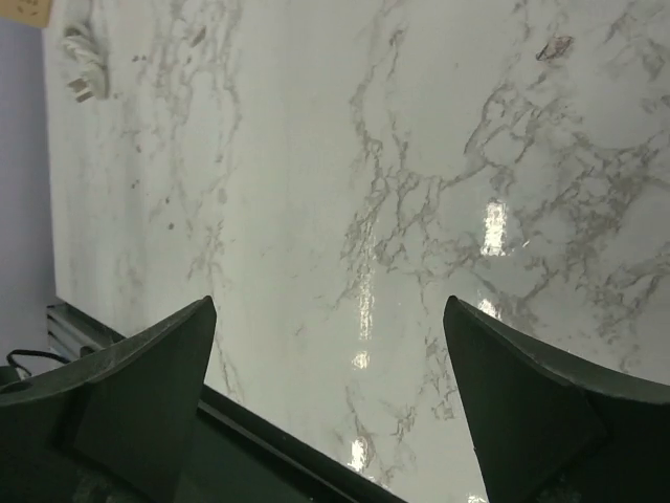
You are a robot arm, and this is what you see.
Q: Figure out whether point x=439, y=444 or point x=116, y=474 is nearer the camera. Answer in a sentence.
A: Point x=116, y=474 is closest.
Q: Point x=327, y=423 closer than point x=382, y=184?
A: No.
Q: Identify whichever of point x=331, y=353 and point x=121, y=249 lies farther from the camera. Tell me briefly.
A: Looks like point x=121, y=249.
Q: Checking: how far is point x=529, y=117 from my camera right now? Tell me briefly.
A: About 170 mm.
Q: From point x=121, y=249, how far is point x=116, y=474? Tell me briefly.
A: Estimated: 448 mm.
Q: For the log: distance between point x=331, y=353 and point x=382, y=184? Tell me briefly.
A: Looks like 110 mm.
